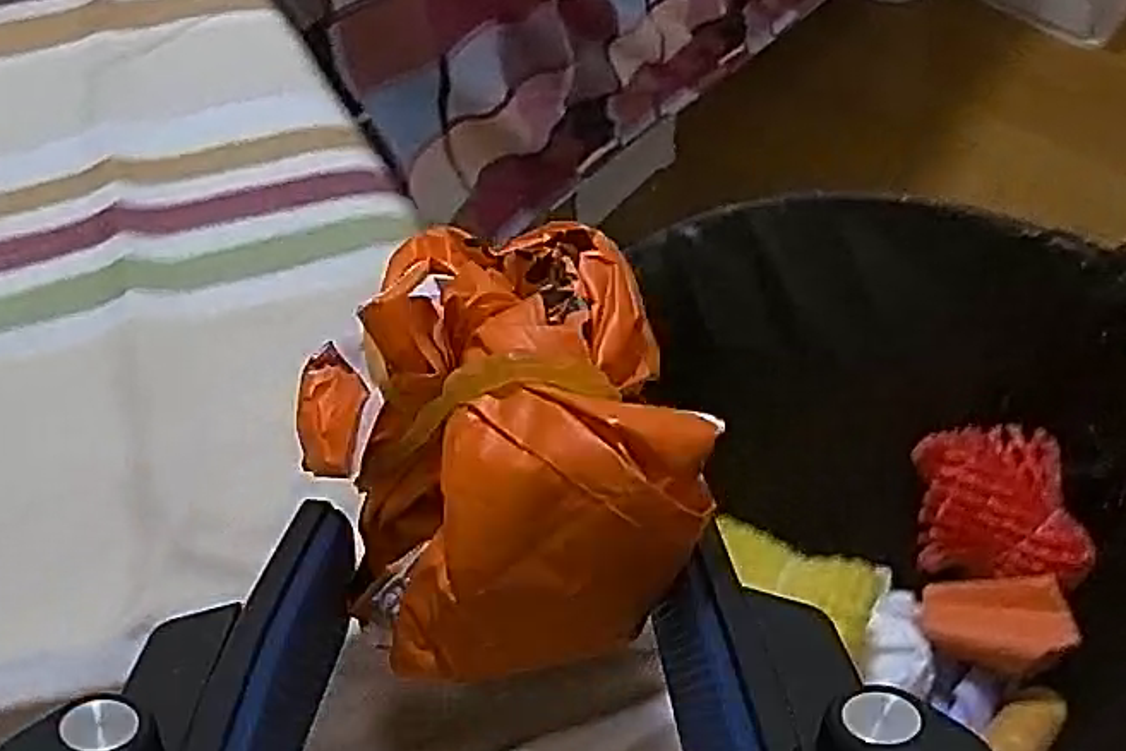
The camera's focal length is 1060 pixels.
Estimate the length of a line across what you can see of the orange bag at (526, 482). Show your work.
True size ≈ 5.0 cm
Edges: (430, 230), (593, 656)
Size in pixels = √((593 − 430)² + (656 − 230)²) = 456 px
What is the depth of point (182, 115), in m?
0.274
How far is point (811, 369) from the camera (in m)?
0.368
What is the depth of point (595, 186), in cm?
118.2
